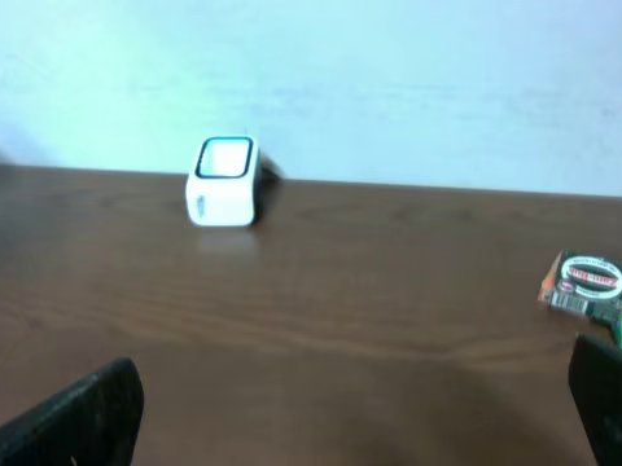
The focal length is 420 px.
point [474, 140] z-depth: 59.1 cm
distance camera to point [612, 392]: 7.4 cm
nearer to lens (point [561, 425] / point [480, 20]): point [561, 425]
